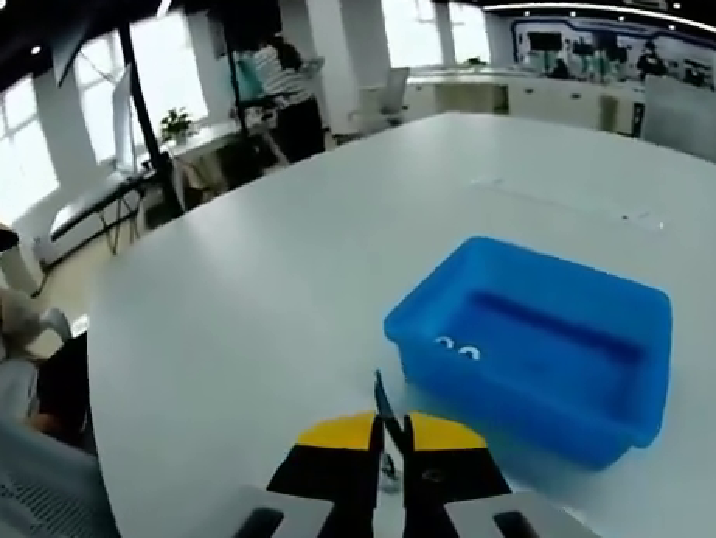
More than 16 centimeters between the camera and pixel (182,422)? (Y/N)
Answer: Y
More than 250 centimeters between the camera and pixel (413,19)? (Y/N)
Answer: Y
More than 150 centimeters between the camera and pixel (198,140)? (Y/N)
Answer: Y
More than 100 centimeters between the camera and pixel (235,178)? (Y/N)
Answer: Y
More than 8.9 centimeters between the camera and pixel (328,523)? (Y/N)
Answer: N
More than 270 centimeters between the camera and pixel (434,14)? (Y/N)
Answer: Y
